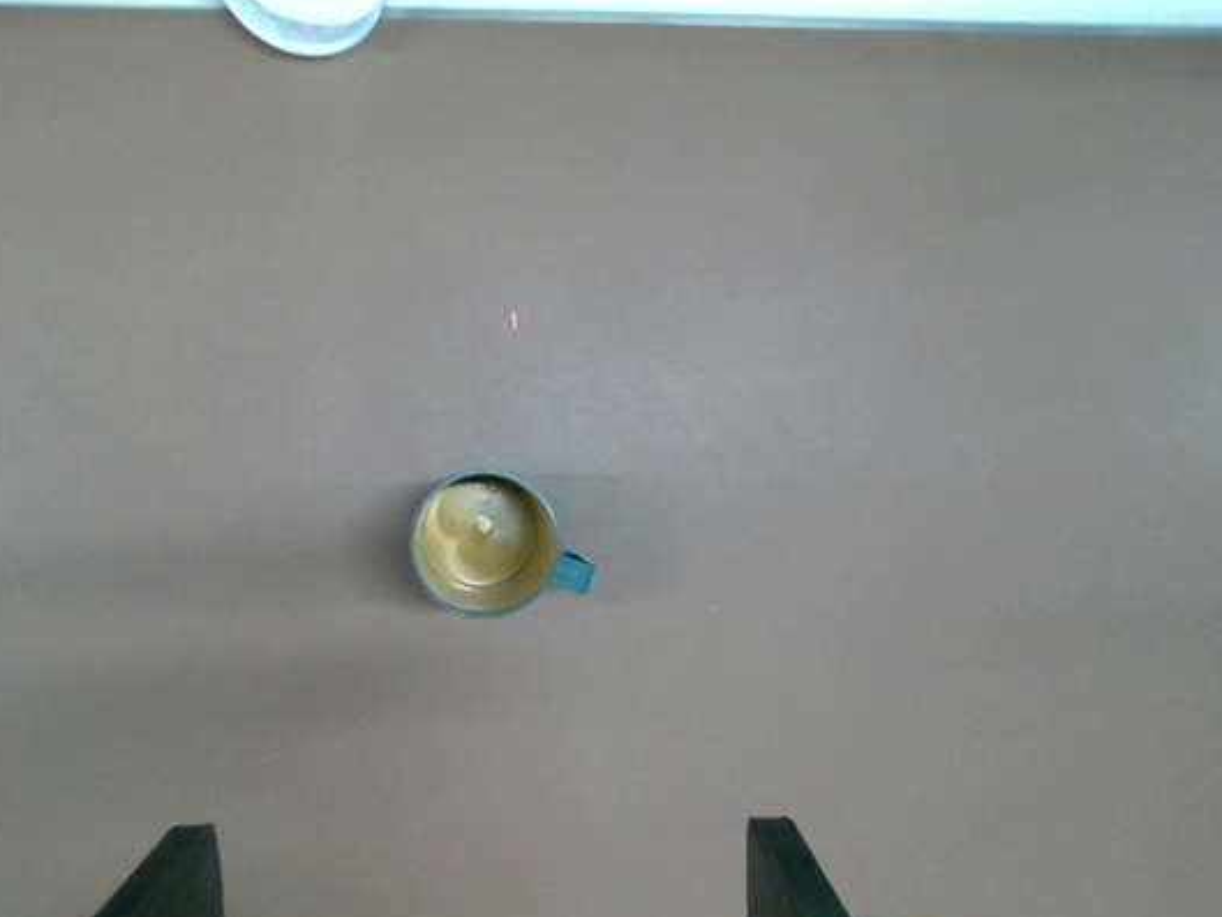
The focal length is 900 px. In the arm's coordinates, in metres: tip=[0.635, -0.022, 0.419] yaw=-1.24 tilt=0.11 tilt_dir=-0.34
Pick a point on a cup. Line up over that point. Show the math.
Cup: pixel (486, 543)
Where the gripper would land: (479, 583)
Error right in the picture ≈ 0.005 m
Error up in the picture ≈ 0.026 m
Picture right, in the arm's axes = (cos(yaw), sin(yaw)) = (cos(-1.24), sin(-1.24)) = (0.325, -0.946)
Picture up, in the arm's axes = (-sin(yaw), cos(yaw)) = (0.946, 0.325)
Move = error right × picture right + error up × picture up = 0.005 × (0.325, -0.946) + 0.026 × (0.946, 0.325) = (0.026, 0.004) m
Target = tip + move = (0.635, -0.022) + (0.026, 0.004) = (0.661, -0.018) m
Length of the move = √(0.026² + 0.004²) = 0.026 m
Already lined up (within 0.02 m)? 0.026 ≥ 0.02, so no
